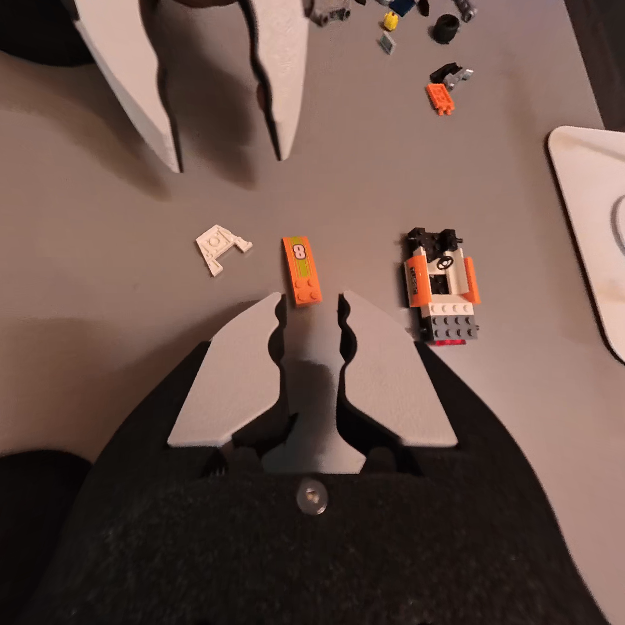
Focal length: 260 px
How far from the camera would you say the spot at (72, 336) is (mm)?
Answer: approx. 142 millimetres
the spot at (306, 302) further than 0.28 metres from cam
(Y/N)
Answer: N
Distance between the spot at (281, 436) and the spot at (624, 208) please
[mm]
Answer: approx. 347 millimetres
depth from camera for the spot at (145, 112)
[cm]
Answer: approx. 11.6 centimetres
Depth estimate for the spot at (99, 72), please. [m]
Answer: approx. 0.178 metres
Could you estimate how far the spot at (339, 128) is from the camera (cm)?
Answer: approx. 20.5 centimetres
